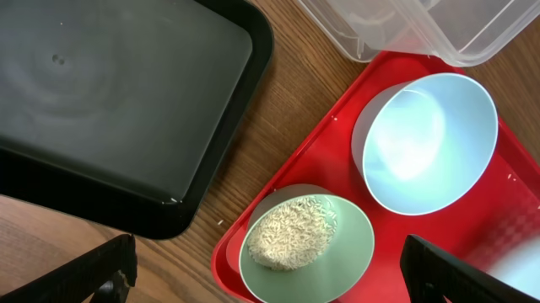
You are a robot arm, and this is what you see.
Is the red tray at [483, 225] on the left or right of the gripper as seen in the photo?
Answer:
right
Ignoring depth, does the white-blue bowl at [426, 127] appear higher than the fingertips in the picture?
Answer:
yes
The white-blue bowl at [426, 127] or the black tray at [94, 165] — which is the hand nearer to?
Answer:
the black tray
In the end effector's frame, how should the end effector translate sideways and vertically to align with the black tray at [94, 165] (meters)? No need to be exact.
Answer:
left: 0.14 meters, down: 0.04 meters
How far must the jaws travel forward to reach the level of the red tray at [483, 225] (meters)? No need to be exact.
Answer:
0.18 meters
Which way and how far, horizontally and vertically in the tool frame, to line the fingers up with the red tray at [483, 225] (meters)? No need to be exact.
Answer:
right: 0.25 meters, down: 0.15 meters
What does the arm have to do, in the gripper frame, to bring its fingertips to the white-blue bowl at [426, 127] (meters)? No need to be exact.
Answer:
right: 0.15 meters, down: 0.02 meters, forward: 0.18 meters
